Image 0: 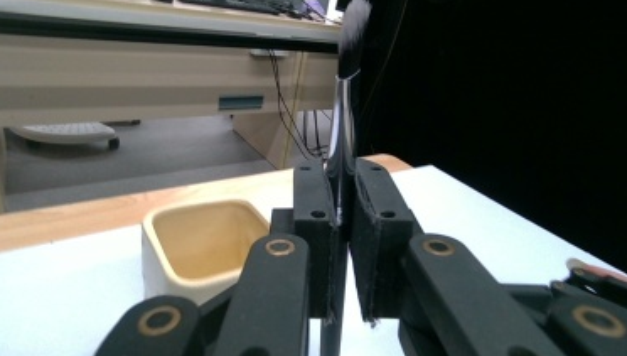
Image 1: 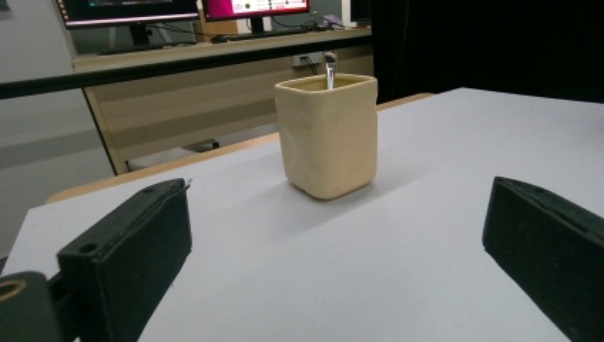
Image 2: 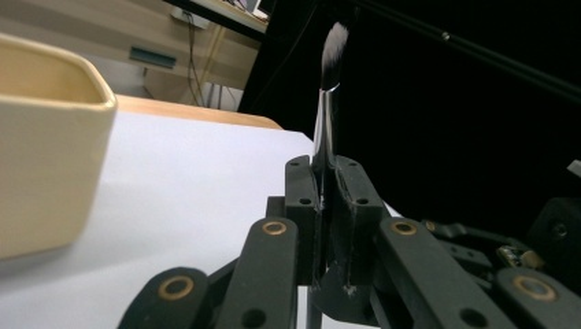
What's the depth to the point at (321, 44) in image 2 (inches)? 59.0 inches.
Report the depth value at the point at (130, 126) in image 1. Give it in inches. 51.9 inches.
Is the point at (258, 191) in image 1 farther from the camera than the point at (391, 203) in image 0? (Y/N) Y.
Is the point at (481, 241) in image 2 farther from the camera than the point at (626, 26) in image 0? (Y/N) N.
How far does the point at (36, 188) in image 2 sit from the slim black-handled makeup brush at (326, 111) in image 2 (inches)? 6.4 inches.
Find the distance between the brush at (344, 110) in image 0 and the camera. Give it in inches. 3.8 inches.
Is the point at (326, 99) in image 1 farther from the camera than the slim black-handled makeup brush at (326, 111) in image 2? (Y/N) Y.
